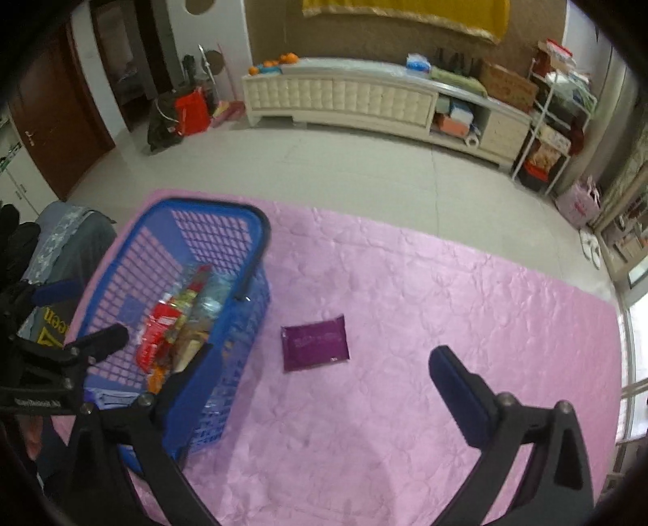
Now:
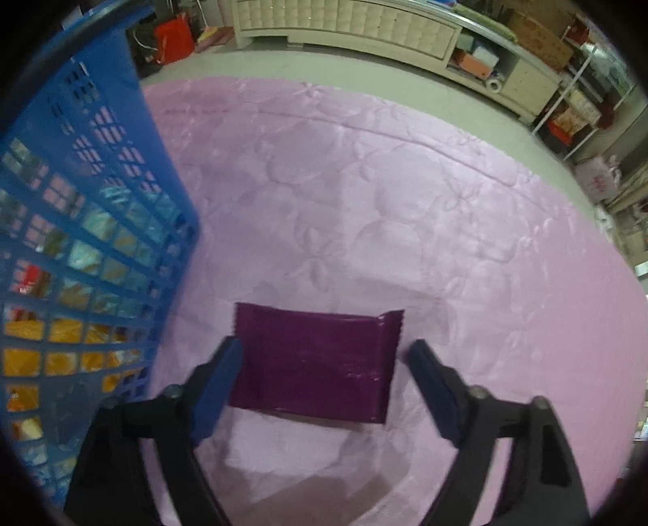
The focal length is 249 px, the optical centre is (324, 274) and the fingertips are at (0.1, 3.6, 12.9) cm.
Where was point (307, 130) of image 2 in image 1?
[317, 246]
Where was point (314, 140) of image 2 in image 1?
[321, 251]
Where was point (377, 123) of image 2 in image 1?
[352, 238]
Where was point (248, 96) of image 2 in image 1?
[282, 221]
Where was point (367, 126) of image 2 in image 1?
[346, 240]
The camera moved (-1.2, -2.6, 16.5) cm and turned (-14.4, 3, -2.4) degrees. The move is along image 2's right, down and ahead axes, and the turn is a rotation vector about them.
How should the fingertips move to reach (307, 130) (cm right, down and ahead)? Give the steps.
Same point in image 1: (317, 246)
Lens distortion: too large to triangulate
Estimated depth: about 13.9 cm
Right of the camera: about -1.1 cm
Down from the camera: about -9.2 cm
From the fingertips = (right, down, depth) - fingertips = (-1.1, -9.2, 13.9) - (0.1, 3.6, 12.9) = (-1.2, -12.8, 1.0) cm
Between the fingers? no
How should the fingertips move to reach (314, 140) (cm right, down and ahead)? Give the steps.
Same point in image 1: (321, 251)
Lens distortion: too large to triangulate
Estimated depth: about 13.7 cm
Right of the camera: about -0.7 cm
Down from the camera: about -8.3 cm
From the fingertips = (right, down, depth) - fingertips = (-0.7, -8.3, 13.7) - (0.1, 3.6, 12.9) = (-0.8, -11.9, 0.8) cm
Between the fingers? no
